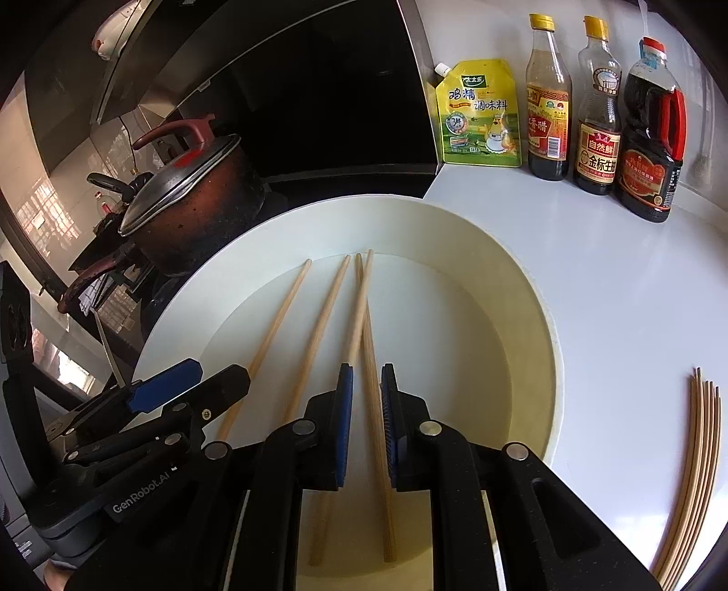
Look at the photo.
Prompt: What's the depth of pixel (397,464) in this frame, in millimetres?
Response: ~68 millimetres.

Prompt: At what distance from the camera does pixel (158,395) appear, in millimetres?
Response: ~134 millimetres.

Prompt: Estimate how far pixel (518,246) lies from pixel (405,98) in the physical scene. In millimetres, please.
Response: ~257 millimetres.

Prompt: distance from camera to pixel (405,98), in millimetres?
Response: ~305 millimetres.

